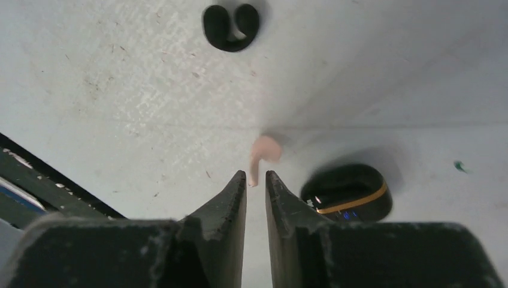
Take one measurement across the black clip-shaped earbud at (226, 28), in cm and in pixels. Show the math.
Physical size: about 2.6 cm
Opposite edges: (204, 29), (259, 27)
Apparent size = sqrt((259 - 204)^2 + (29 - 27)^2) = 55 px
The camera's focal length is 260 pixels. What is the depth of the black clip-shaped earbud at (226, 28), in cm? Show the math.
Distance from the camera = focal length * physical size / apparent size = 260 * 2.6 / 55 = 12.3 cm
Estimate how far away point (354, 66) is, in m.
0.127
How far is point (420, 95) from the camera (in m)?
0.130
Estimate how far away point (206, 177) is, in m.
0.192
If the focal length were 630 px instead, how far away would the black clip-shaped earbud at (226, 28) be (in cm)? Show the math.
Distance from the camera = focal length * physical size / apparent size = 630 * 2.6 / 55 = 29.8 cm
